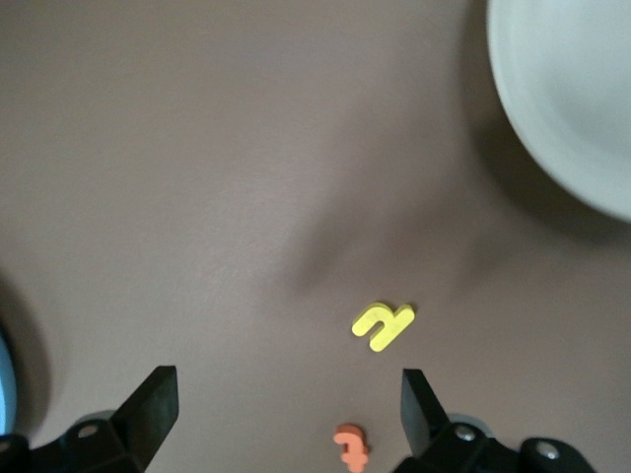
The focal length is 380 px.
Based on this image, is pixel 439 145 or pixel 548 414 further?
pixel 548 414

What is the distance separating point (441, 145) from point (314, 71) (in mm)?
80

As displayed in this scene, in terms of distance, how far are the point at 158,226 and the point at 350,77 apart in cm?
14.5

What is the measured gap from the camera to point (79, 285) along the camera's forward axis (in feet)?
0.825

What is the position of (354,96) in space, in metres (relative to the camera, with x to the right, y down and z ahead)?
(0.020, -0.078, 0.208)

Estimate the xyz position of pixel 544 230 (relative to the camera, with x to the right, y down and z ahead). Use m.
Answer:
(0.125, -0.004, 0.209)

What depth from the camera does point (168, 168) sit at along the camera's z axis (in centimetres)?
22.8

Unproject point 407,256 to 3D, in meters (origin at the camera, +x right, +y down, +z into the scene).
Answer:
(0.052, 0.011, 0.222)

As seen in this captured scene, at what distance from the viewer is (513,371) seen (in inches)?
8.98

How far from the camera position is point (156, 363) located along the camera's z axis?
0.841 feet

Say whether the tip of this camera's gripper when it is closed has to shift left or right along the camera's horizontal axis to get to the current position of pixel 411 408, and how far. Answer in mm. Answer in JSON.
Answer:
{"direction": "right", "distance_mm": 43}

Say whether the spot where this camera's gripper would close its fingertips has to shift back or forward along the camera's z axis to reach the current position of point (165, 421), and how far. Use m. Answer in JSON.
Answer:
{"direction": "back", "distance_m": 0.026}

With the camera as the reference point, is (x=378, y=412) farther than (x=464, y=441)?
Yes

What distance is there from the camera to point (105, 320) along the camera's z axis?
254mm

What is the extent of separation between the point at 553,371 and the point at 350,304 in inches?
5.01

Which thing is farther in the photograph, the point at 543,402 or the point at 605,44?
the point at 543,402

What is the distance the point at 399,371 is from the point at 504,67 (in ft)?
0.583

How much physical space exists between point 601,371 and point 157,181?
287mm

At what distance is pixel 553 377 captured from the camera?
226 millimetres

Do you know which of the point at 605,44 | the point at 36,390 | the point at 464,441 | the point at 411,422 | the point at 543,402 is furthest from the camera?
the point at 36,390

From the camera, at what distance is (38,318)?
0.260 metres

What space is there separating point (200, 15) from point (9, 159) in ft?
0.502

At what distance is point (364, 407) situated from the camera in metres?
0.244

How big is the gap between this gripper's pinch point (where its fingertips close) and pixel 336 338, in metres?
0.077

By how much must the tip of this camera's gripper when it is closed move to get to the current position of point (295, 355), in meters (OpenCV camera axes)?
(-0.004, 0.015, 0.079)

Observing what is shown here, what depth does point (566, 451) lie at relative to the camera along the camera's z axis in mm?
94

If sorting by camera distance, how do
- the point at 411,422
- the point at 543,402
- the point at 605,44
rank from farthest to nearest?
the point at 543,402 > the point at 605,44 > the point at 411,422
